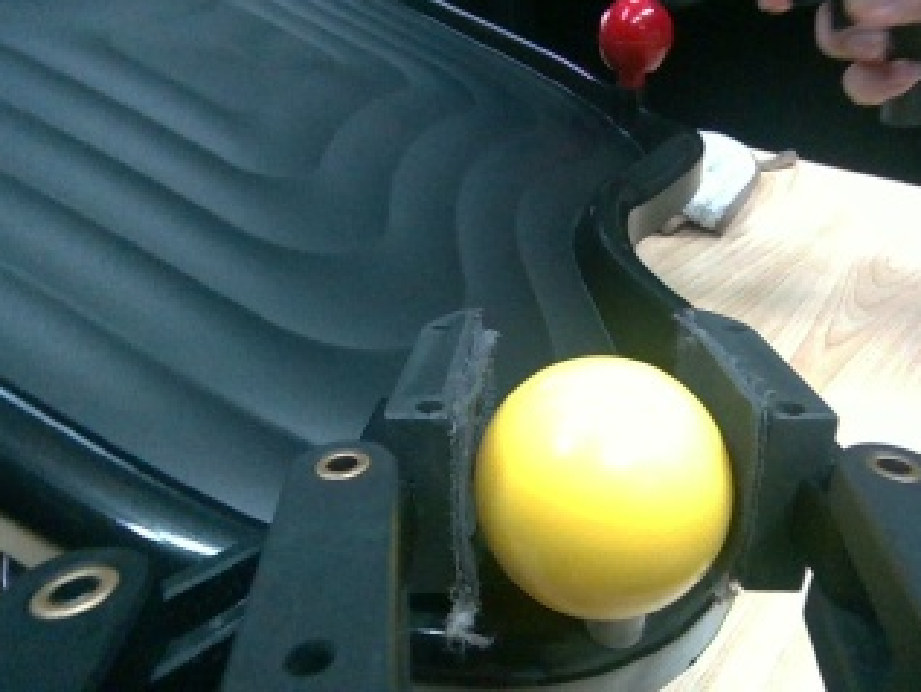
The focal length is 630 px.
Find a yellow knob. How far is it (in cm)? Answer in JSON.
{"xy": [605, 484], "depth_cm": 7.4}
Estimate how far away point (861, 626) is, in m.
0.065
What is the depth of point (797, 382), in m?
0.083
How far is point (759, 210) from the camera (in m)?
0.450
